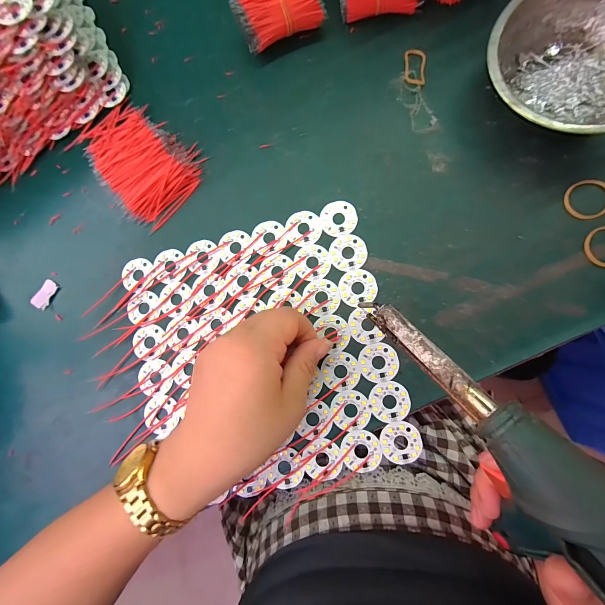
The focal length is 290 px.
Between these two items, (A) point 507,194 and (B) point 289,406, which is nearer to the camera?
(B) point 289,406

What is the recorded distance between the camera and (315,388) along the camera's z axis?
0.232m

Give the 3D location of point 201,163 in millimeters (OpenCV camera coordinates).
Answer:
(-92, -127, 265)

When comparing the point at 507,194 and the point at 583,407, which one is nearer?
the point at 507,194

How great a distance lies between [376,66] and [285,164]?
11.9cm

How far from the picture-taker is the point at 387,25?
26.0cm

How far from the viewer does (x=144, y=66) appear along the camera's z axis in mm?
283

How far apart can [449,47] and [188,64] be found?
239 mm

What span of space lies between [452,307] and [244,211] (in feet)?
0.635

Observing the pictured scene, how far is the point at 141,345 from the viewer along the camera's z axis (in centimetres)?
25.4

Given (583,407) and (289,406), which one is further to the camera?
(583,407)

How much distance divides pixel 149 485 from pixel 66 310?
0.190m

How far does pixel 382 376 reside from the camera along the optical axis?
22.8 centimetres

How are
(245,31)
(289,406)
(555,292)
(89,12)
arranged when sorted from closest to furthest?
(289,406) → (555,292) → (245,31) → (89,12)

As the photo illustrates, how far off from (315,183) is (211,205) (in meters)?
0.096

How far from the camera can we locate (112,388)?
0.822 feet

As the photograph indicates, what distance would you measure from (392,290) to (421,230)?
55 millimetres

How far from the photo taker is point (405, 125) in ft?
0.820

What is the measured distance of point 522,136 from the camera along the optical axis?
238mm

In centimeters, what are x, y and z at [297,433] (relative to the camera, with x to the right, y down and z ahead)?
(-0.4, 10.4, 23.1)

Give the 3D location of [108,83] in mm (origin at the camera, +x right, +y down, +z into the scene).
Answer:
(-185, -208, 275)

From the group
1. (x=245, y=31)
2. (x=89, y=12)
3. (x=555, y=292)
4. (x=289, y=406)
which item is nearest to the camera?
(x=289, y=406)

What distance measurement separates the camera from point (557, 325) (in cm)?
21.5
